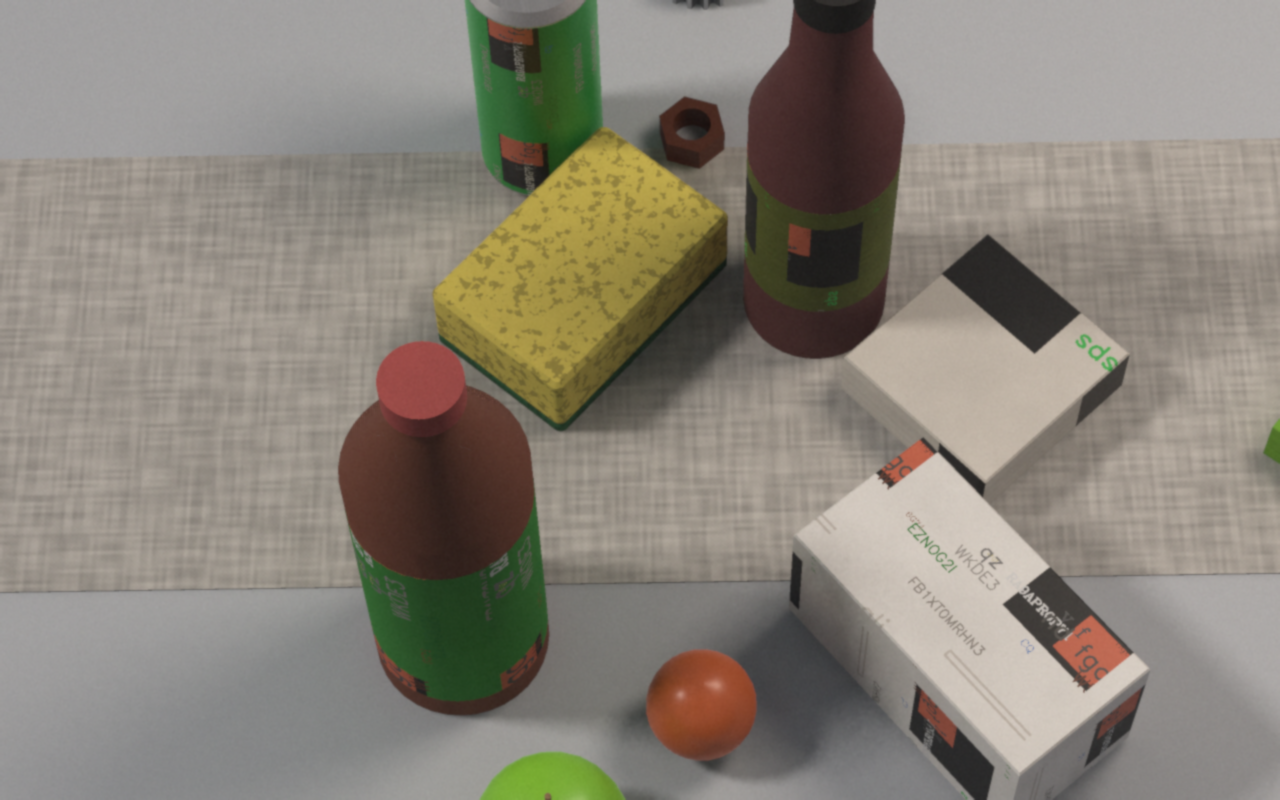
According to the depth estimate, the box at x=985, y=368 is 124 cm from the camera.
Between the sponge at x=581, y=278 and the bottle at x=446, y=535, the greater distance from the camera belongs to the sponge.
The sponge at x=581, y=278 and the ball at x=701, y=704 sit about 19 cm from each other.
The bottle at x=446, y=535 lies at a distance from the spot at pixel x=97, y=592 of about 23 cm.
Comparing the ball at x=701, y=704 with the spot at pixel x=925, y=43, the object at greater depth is the spot at pixel x=925, y=43.
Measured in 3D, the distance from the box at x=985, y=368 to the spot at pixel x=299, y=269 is 29 cm.
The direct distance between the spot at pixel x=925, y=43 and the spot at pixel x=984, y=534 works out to 28 cm.
